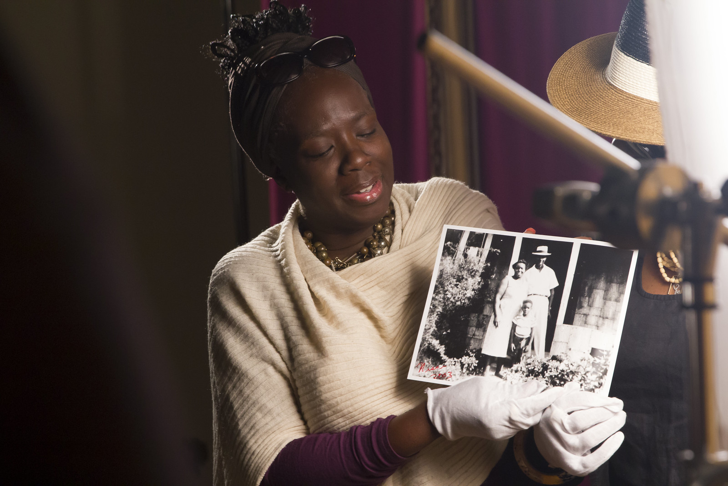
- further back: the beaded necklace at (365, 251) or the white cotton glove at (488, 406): beaded necklace
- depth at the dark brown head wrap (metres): 1.33
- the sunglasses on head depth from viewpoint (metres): 1.32
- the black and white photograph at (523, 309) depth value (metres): 1.17
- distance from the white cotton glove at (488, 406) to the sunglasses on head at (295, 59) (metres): 0.56
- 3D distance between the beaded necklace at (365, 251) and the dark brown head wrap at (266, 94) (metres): 0.27
